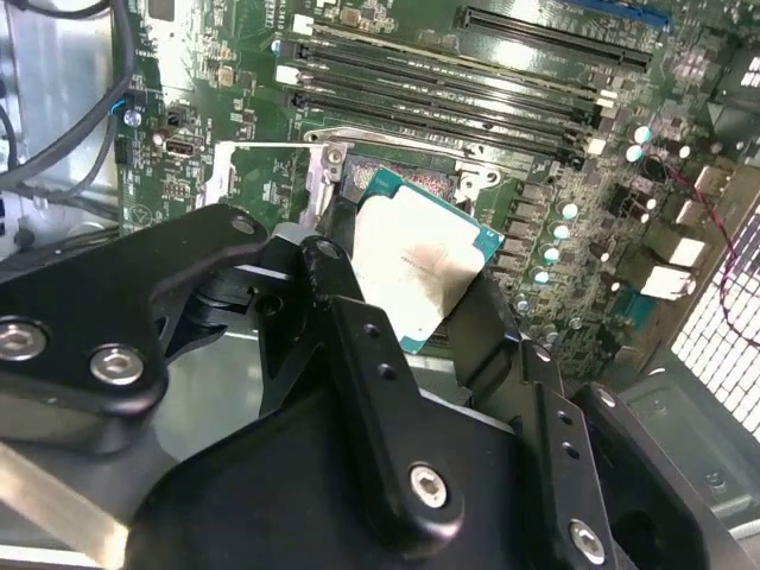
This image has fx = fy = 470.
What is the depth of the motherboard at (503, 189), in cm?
24.4
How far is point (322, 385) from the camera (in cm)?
8.1
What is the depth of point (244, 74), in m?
0.222
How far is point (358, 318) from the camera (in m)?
0.088
